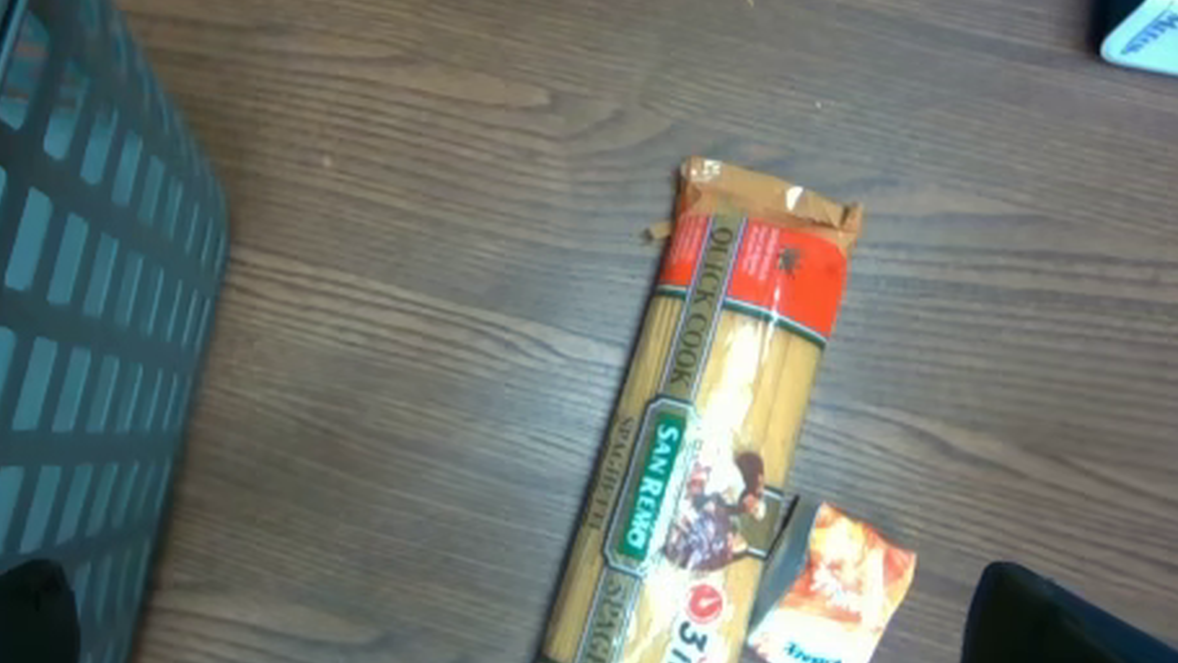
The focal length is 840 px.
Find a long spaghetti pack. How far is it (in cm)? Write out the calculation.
Position in the image: (687, 506)
Opposite edges: (599, 464), (780, 519)
Size in the image = √((780 − 599)² + (519 − 464)²) = 189 px
True size ≈ 8.5 cm
Distance from the camera = focal length × true size / size in the image = 840 × 8.5 / 189 = 37.8 cm
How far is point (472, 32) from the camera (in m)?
0.45
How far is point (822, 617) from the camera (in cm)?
36.9
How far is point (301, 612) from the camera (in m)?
0.40
